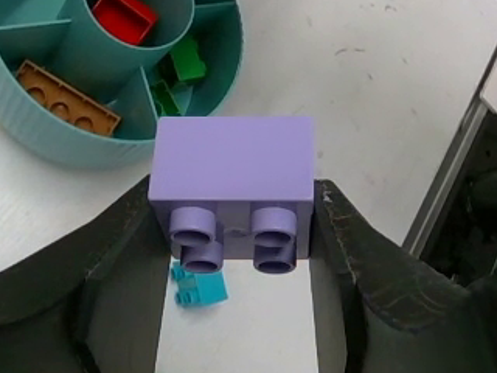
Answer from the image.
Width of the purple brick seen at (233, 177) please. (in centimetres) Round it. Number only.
3
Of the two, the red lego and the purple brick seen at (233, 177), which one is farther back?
red lego
